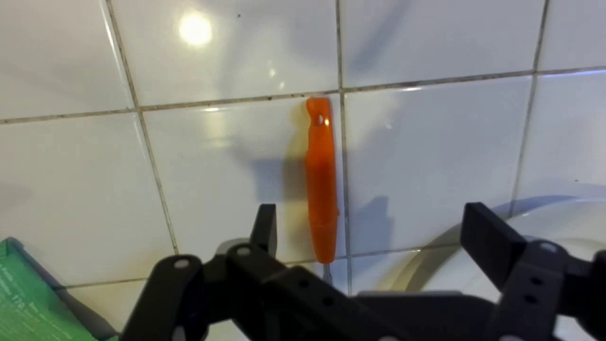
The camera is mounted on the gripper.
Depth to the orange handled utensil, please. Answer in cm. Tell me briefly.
Roughly 20.2 cm.
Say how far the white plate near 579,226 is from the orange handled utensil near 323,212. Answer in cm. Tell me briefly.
Somewhere around 15.9 cm.
